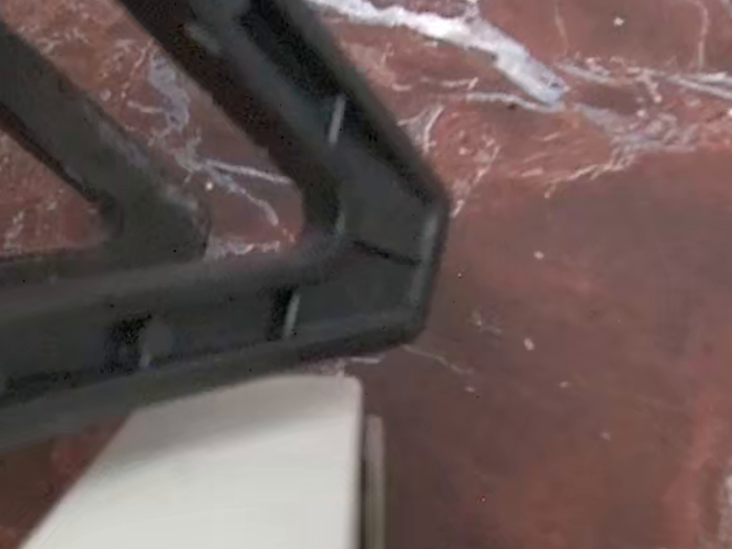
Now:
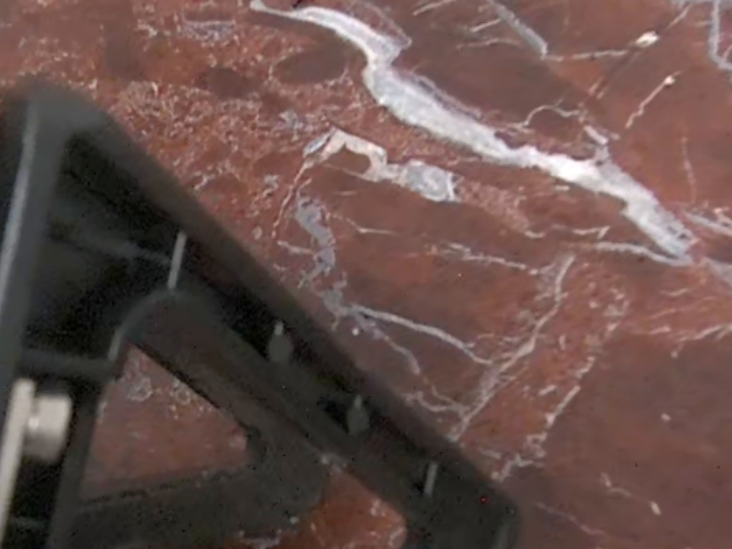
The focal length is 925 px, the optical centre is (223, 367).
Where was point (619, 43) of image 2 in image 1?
out of view
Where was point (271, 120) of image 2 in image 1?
out of view
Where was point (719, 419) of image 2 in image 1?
[594, 255]
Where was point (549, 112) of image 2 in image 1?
out of view
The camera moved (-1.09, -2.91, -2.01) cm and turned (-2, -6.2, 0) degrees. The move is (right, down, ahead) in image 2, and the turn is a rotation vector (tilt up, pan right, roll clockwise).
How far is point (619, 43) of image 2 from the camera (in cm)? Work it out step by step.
Match in image 1: out of view, so can't triangulate
Depth ≈ 20.3 cm
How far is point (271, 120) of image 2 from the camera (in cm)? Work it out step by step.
Match in image 1: out of view, so can't triangulate
Depth ≈ 21.8 cm
